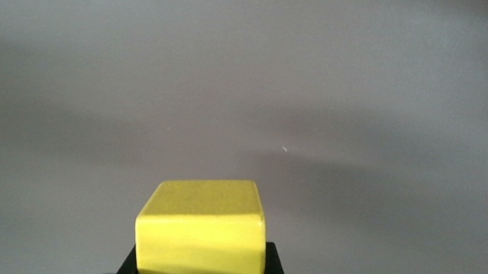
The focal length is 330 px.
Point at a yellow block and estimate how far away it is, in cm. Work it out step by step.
Pixel: (199, 228)
Edges: (137, 255), (264, 254)
Span in pixels = sqrt((264 - 137)**2 + (255 - 254)**2) = 127 px
True span ~ 4.9 cm
Distance from the camera = focal length * true span / span in pixels = 330 * 4.9 / 127 = 12.7 cm
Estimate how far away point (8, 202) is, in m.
0.401
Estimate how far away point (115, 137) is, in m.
0.366
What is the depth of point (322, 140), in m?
0.352
